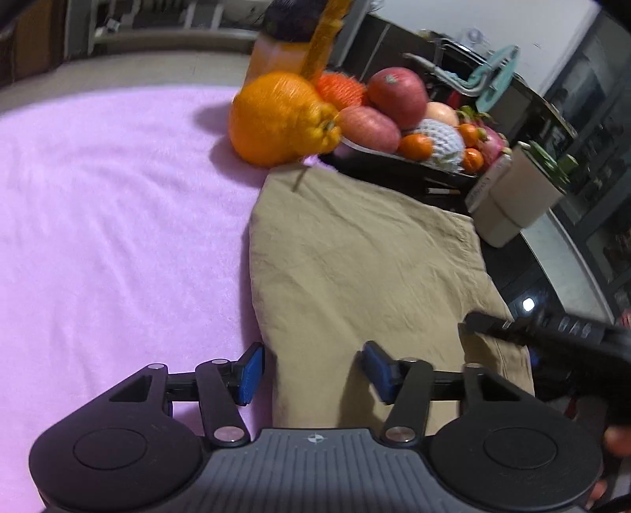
Query: What distance separates the pink cloth at pixel x=111, y=205 from the surface at x=498, y=188, in cm? Use a full sentence.
Result: Measured point to point, the pink cloth at pixel x=111, y=205 and the surface at x=498, y=188 are 42.3 cm apart.
Query: What distance separates the large orange at pixel x=280, y=118 from the surface at x=473, y=242, in cm? Use a full sentence.
Result: Measured point to point, the large orange at pixel x=280, y=118 and the surface at x=473, y=242 are 20.5 cm apart.
Query: What distance separates the folded tan garment at pixel x=355, y=268 from the fruit tray at pixel x=414, y=130, in cm? Use a full sentence.
Result: Measured point to point, the folded tan garment at pixel x=355, y=268 and the fruit tray at pixel x=414, y=130 are 25.0 cm apart.
Query: What distance separates the surface at x=159, y=186 from the surface at x=438, y=341, in cm? Use a full sentence.
Result: Measured point to point, the surface at x=159, y=186 and the surface at x=438, y=341 are 25.2 cm apart.
Query: What distance separates the surface at x=183, y=59 from the surface at x=532, y=291, in cm? Use a full sentence.
Result: Measured point to point, the surface at x=183, y=59 and the surface at x=532, y=291 are 201.5 cm apart.
Query: What's the range from the camera to the large orange at pixel x=280, y=118, in cm? Use a full sentence.
Result: Relative to the camera, the large orange at pixel x=280, y=118 sits at a depth of 21.6 cm.
Query: distance camera the fruit tray at pixel x=414, y=130
Report lengths in cm. Use a full sentence.
Result: The camera is separated from the fruit tray at pixel x=414, y=130 by 33.1 cm.
